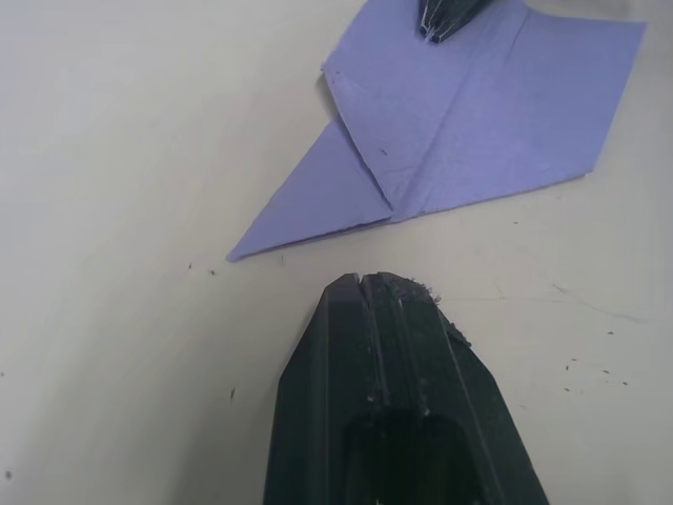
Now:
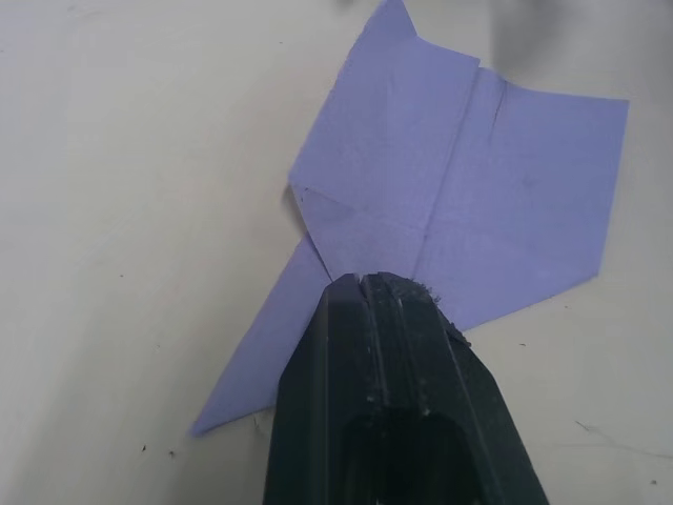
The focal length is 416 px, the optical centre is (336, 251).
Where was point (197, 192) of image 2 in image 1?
[244, 77]
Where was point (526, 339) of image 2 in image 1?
[519, 208]
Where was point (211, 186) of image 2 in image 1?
[257, 74]
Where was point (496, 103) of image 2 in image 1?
[516, 24]
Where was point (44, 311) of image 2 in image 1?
[113, 158]
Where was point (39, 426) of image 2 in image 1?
[112, 236]
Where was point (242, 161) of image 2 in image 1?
[284, 55]
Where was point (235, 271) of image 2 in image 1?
[275, 138]
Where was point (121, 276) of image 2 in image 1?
[177, 136]
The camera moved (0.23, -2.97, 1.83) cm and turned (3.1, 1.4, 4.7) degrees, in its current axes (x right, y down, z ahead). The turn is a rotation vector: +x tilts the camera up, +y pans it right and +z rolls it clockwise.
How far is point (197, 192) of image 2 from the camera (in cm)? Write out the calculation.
Match in image 1: (244, 77)
Lens distortion: small
Corrected for the turn = (244, 77) rotated by (-3.1, -1.4, -4.7) degrees = (222, 110)
Shift in y = 110 - 192 = -82 px
Pixels from centre = 110 - 251 = -141 px
Depth = (focal length * move down - pixels from centre * move ahead) / shift = (416 * (-2.97) - (-141) * 1.83) / (-82) = (-1235.52 - (-258.03)) / (-82) = -977.49 / (-82) = 11.9 cm
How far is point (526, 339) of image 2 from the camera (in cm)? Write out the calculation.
Match in image 1: (519, 208)
Lens distortion: small
Corrected for the turn = (519, 208) rotated by (-3.1, -1.4, -4.7) degrees = (503, 217)
Shift in y = 217 - 339 = -122 px
Pixels from centre = 217 - 251 = -34 px
Depth = (focal length * move down - pixels from centre * move ahead) / shift = (416 * (-2.97) - (-34) * 1.83) / (-122) = (-1235.52 - (-62.22)) / (-122) = -1173.3 / (-122) = 9.6 cm
